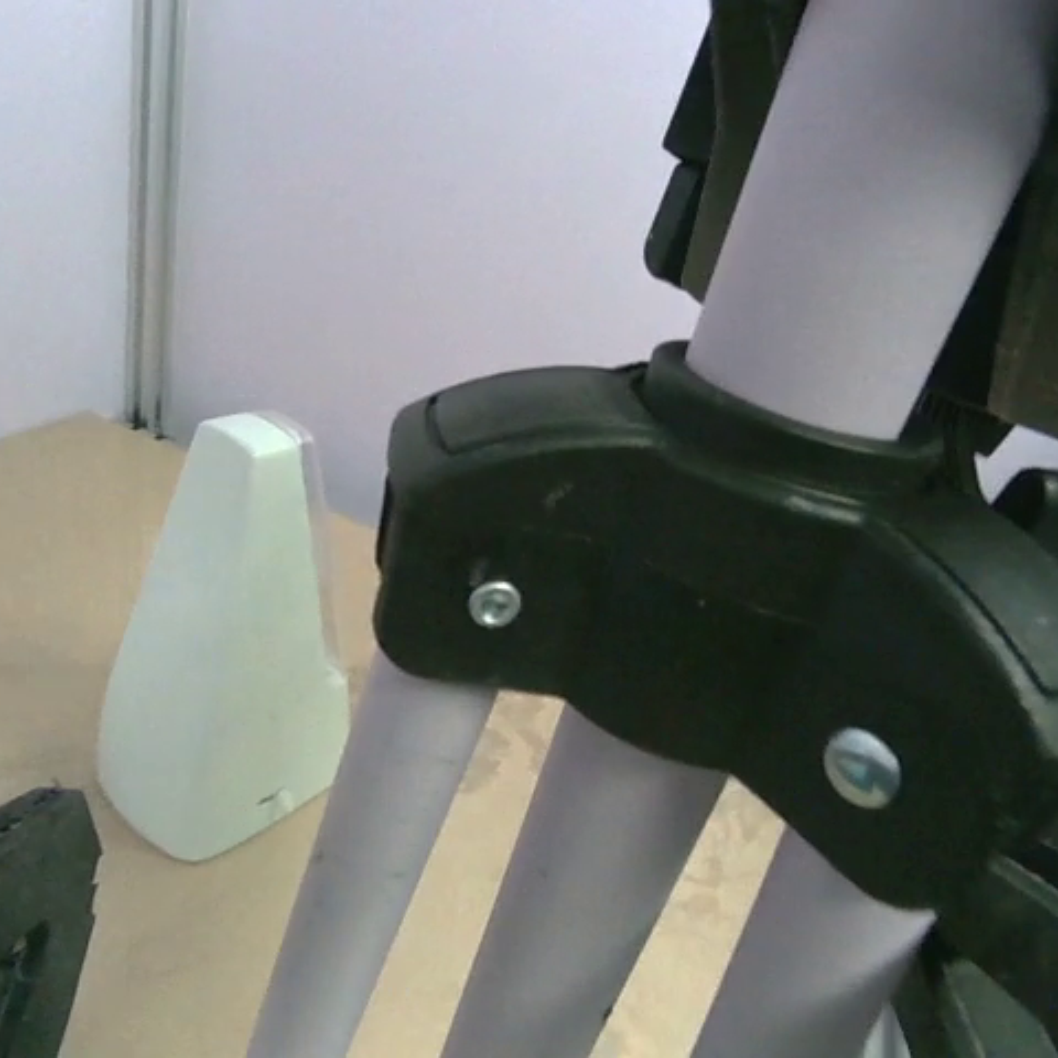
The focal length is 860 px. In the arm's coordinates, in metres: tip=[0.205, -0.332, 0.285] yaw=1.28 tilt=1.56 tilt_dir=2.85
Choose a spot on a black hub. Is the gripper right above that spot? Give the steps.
Black hub: pixel (746, 640)
Going straight down, the gripper lands at: (473, 836)
Error right in the image ≈ 0.018 m
Error up in the image ≈ -0.006 m, after correcting for the viewing angle (in raw pixels, the point is above the landing spot)
Image right, in the arm's axes = (cos(yaw), sin(yaw)) = (cos(1.28), sin(1.28)) = (0.287, 0.958)
Image up, in the arm's axes = (-sin(yaw), cos(yaw)) = (-0.958, 0.287)
Move = error right · image right + error up · image up = 0.018 · (0.287, 0.958) + (-0.006) · (-0.958, 0.287) = (0.011, 0.016) m
Target = tip + move = (0.205, -0.332) + (0.011, 0.016) = (0.216, -0.316) m
Length of the move = √(0.011² + 0.016²) = 0.019 m
Lined up (within 0.02 m)? 0.019 < 0.02, so yes
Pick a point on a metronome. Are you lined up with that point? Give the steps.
Metronome: pixel (228, 640)
Going straight down, the gripper lands at: (473, 836)
Error right in the image ≈ -0.078 m
Error up in the image ≈ 0.240 m
Image right, in the arm's axes = (cos(yaw), sin(yaw)) = (cos(1.28), sin(1.28)) = (0.287, 0.958)
Image up, in the arm's axes = (-sin(yaw), cos(yaw)) = (-0.958, 0.287)
Move = error right · image right + error up · image up = -0.078 · (0.287, 0.958) + 0.240 · (-0.958, 0.287) = (-0.252, -0.006) m
Target = tip + move = (0.205, -0.332) + (-0.252, -0.006) = (-0.047, -0.338) m
Length of the move = √((-0.252)² + (-0.006)²) = 0.252 m
Lined up (within 0.02 m)? 0.252 ≥ 0.02, so no
